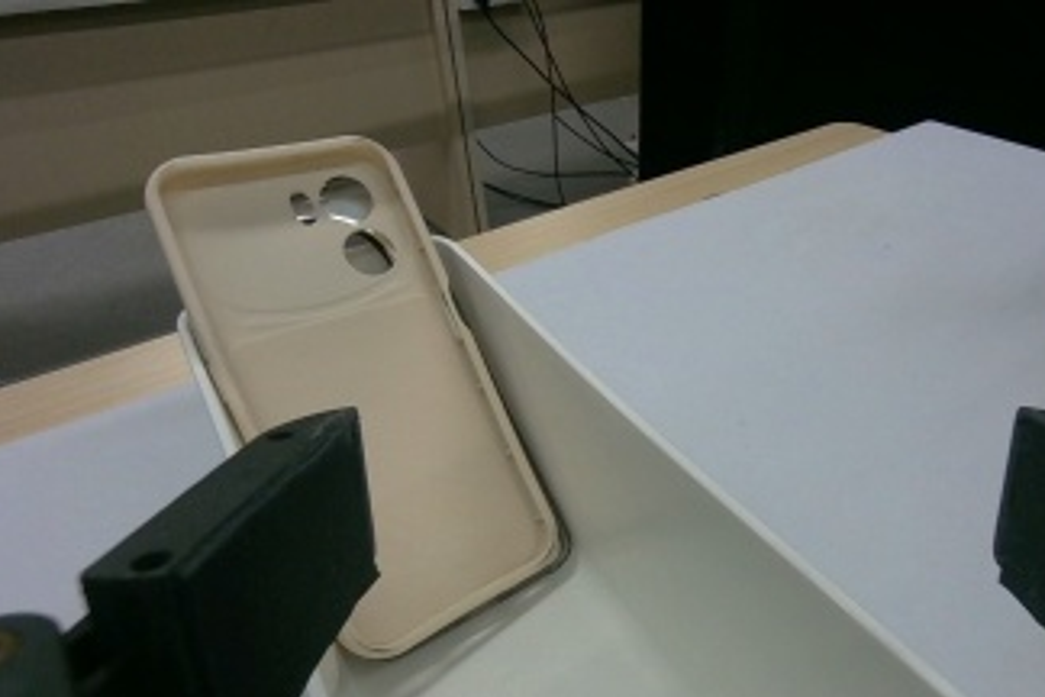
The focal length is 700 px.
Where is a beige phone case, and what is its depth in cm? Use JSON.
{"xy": [295, 237], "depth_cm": 24.5}
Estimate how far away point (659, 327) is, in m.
0.395
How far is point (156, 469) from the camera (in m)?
0.312
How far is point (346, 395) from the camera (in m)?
0.241
